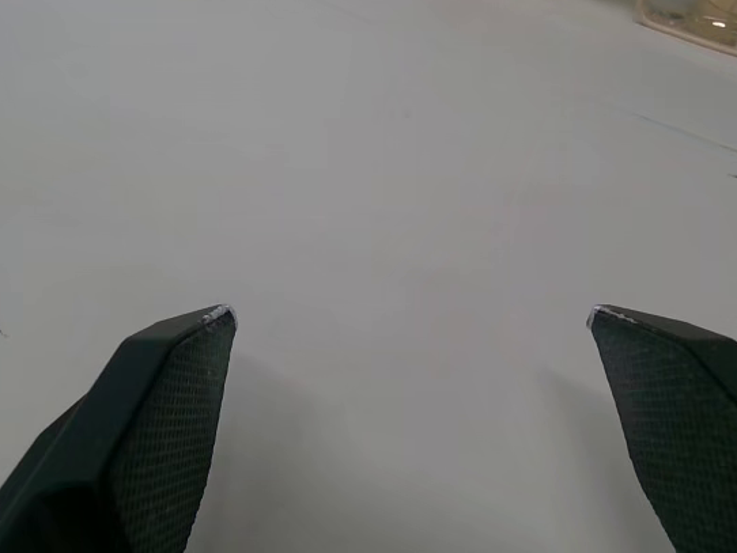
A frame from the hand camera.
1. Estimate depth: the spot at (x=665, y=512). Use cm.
Estimated at 7.6 cm.
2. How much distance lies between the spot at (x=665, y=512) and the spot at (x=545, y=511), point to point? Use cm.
Close to 2.5 cm.
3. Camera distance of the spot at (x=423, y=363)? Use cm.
Around 12.3 cm.
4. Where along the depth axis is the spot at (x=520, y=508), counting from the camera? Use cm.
It's 9.8 cm away.
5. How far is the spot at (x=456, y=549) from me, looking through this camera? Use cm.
I'd estimate 9.5 cm.
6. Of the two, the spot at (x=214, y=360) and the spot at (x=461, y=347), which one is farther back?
The spot at (x=461, y=347) lies farther out.
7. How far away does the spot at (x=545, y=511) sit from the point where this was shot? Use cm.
The depth is 9.7 cm.
